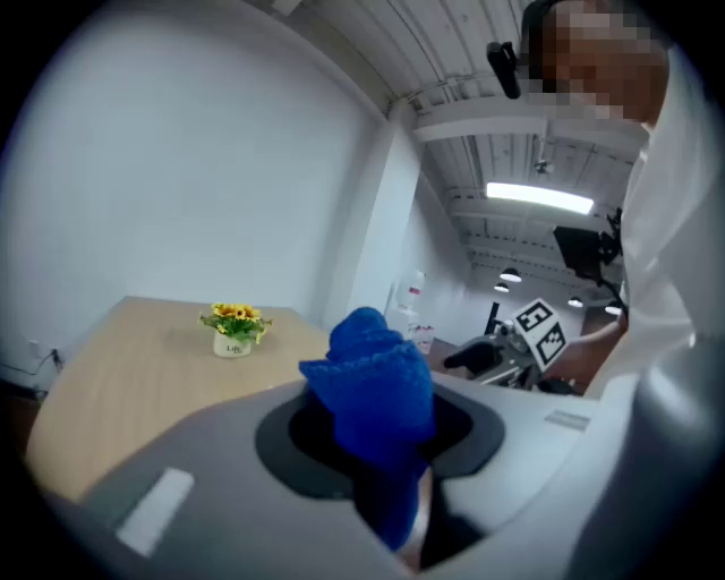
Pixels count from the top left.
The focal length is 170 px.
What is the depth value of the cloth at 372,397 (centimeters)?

About 6.5cm from the camera.

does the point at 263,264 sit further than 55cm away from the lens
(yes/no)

Yes.

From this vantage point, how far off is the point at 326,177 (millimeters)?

It's 1103mm away.

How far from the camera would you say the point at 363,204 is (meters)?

Looks like 1.237m.

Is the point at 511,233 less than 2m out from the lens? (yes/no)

No.

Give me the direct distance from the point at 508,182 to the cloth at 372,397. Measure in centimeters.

~294.2cm

